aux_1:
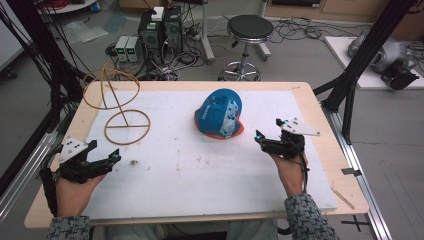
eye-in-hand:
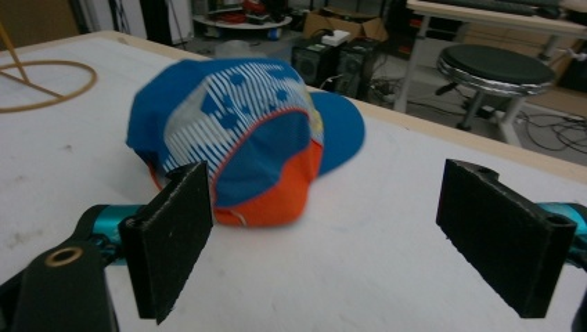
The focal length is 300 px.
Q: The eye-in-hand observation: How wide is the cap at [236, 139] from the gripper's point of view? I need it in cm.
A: about 16.6 centimetres
